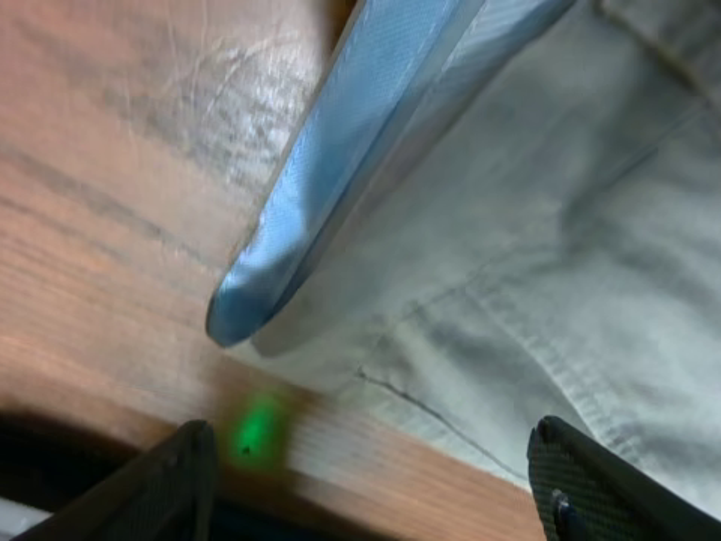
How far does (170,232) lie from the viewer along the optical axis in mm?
136

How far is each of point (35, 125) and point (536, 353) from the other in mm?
151

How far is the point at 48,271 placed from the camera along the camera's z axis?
150 mm

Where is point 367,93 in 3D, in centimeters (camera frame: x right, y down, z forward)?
(0.2, -3.9, 10.7)

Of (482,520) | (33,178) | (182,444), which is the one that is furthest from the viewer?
(482,520)

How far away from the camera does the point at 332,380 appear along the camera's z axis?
167 millimetres

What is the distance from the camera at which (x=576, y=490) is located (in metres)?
0.08

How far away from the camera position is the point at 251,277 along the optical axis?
0.14m

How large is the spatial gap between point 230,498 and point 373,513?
6.6cm

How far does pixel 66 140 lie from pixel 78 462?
15.2cm

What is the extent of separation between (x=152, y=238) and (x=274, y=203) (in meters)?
0.04

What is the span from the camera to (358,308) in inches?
5.75

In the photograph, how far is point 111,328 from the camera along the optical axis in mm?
163

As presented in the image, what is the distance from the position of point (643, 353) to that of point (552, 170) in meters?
0.07

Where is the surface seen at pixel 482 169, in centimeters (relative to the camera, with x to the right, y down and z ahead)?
(2.9, -2.4, 11.5)

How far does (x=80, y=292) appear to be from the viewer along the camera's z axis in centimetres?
15.4

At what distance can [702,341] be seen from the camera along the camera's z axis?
14.0cm

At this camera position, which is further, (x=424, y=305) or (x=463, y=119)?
(x=424, y=305)

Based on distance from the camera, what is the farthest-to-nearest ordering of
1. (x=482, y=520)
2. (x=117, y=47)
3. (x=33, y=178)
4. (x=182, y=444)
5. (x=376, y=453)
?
(x=482, y=520), (x=376, y=453), (x=33, y=178), (x=117, y=47), (x=182, y=444)

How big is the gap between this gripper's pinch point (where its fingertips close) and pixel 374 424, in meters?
0.09

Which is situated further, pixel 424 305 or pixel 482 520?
pixel 482 520

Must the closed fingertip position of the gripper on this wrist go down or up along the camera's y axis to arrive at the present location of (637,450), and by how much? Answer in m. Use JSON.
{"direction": "down", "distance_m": 0.032}

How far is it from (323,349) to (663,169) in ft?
0.35

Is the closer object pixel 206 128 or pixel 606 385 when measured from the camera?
pixel 206 128

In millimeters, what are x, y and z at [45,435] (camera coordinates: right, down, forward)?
(-133, 70, 208)

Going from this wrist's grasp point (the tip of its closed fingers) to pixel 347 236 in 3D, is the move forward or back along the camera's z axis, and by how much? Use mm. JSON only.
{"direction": "forward", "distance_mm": 36}

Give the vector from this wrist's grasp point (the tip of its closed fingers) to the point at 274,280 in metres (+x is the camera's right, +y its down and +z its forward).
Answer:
(-0.026, -0.031, 0.047)
